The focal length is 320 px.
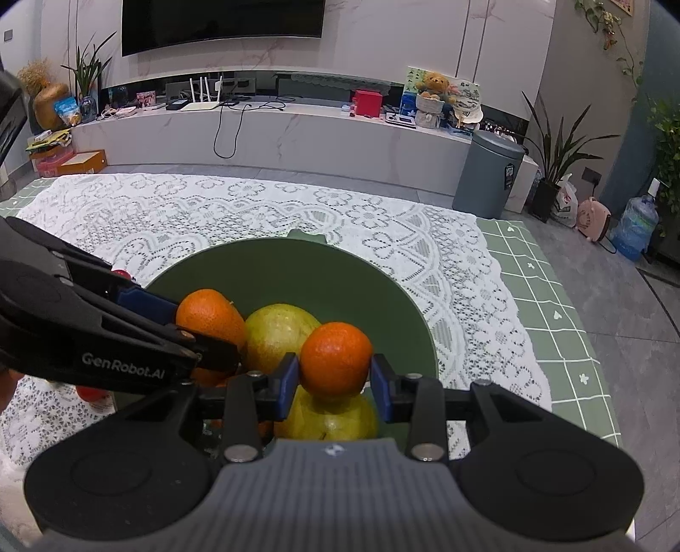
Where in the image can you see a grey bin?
(489, 174)

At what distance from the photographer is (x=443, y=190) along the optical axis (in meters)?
1.486

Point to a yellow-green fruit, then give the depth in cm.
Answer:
[332,421], 16.2 cm

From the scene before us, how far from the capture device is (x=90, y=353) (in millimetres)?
73

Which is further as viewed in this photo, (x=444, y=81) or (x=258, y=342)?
(x=444, y=81)

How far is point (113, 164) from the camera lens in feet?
5.008

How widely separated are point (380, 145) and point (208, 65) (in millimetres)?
1077

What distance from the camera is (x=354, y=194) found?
49.3 cm

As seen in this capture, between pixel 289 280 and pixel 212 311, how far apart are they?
89mm

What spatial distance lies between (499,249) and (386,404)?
0.410m

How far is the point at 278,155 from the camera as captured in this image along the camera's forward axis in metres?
1.462

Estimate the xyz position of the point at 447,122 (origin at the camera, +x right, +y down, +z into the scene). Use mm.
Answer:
(583, -848, 1427)

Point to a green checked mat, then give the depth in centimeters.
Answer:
(553,306), 34.4 centimeters

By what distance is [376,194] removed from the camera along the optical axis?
1.425 m

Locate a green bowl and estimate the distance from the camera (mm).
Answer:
[298,268], 249 mm

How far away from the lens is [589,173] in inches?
58.98

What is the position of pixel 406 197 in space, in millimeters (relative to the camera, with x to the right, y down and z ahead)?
(336, -416, 1436)

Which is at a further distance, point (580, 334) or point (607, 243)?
point (607, 243)

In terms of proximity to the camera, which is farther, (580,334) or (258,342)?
(580,334)

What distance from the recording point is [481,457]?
50mm

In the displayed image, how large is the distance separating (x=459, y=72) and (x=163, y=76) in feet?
5.511
